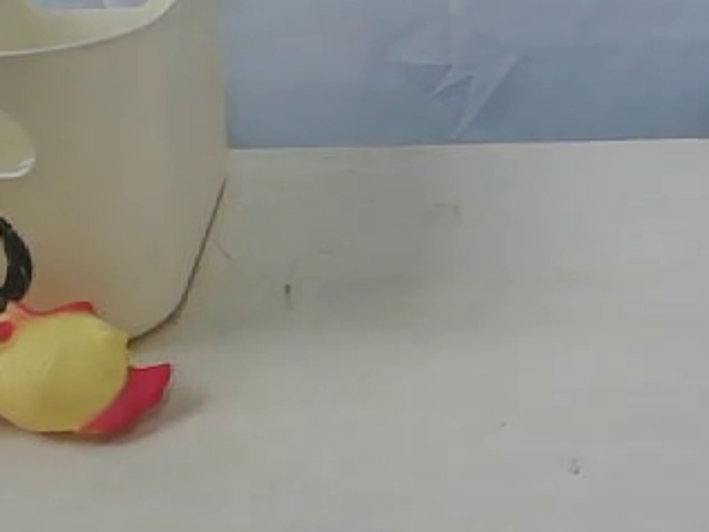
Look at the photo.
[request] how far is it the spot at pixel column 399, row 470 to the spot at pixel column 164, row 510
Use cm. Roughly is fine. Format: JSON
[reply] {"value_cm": 9}
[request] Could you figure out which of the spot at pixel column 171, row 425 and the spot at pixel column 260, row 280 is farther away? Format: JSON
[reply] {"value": "spot at pixel column 260, row 280"}
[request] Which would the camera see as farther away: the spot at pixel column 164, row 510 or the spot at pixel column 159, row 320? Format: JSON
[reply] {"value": "spot at pixel column 159, row 320"}
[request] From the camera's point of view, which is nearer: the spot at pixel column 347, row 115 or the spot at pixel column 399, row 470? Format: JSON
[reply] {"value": "spot at pixel column 399, row 470"}
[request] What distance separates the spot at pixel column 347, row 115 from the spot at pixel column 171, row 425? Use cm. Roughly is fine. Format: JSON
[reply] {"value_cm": 43}
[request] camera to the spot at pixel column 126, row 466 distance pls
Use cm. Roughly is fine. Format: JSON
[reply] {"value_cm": 43}
